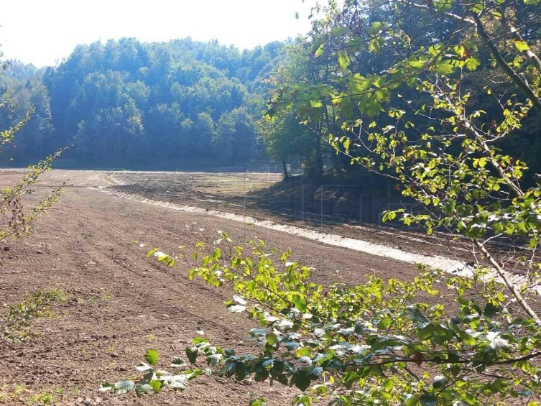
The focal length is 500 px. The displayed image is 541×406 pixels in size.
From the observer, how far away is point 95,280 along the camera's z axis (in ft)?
34.9

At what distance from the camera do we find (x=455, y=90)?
416cm

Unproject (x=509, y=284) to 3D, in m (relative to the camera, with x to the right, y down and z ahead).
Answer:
(1.55, 0.53, 3.23)

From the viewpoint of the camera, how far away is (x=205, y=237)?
16.2m

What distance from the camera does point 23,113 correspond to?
206 ft

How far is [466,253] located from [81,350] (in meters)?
10.8

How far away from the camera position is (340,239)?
16.7 metres

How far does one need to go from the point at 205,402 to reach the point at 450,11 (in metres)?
4.75

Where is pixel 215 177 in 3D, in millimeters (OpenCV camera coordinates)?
(-4676, -2125, 41826)

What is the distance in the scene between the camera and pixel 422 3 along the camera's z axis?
99.5 inches

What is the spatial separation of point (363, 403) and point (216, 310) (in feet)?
24.0

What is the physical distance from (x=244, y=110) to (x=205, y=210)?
53.8 metres

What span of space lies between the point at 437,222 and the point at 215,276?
1.38 meters

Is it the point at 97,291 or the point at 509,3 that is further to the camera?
the point at 97,291

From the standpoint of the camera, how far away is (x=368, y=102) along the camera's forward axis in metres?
2.13

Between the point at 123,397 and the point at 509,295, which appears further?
the point at 509,295

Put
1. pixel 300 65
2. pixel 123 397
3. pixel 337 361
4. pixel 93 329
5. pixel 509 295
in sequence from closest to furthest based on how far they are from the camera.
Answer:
pixel 337 361 → pixel 123 397 → pixel 93 329 → pixel 509 295 → pixel 300 65

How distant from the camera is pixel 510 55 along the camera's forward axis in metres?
5.93

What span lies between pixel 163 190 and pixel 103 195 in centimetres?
428

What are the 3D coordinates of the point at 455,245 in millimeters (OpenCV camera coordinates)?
(5495, 1261, 14811)

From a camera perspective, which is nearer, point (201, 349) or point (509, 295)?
point (201, 349)

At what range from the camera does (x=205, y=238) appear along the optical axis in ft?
52.7

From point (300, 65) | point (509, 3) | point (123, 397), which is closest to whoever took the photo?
point (509, 3)
